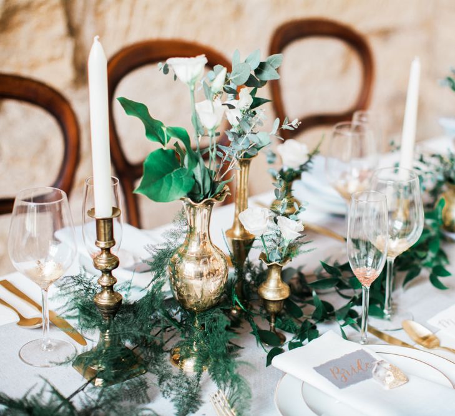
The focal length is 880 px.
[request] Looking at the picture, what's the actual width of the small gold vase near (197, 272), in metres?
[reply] 0.072m
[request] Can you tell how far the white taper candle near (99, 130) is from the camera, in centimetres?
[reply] 98.5cm
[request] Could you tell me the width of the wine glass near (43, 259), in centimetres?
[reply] 7.6cm
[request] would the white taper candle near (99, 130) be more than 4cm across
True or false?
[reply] false
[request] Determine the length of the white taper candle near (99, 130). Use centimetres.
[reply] 20.2cm
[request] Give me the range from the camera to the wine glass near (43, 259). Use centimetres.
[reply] 107.6cm
